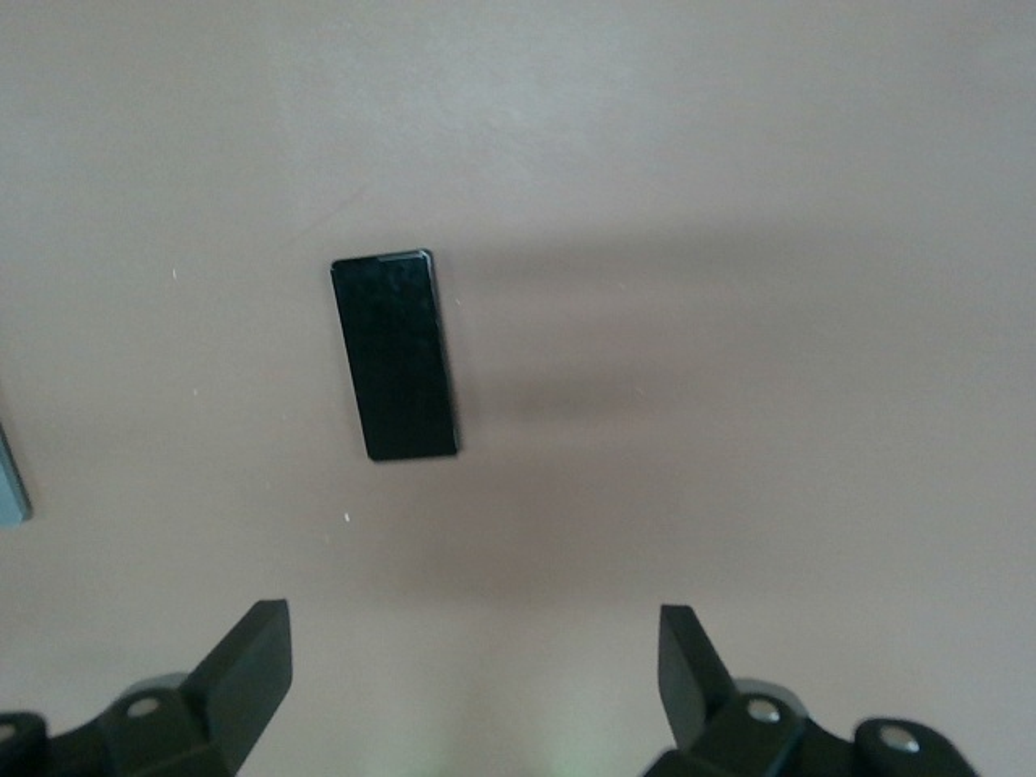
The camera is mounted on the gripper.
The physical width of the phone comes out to 74 millimetres.
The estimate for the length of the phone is 156 millimetres.
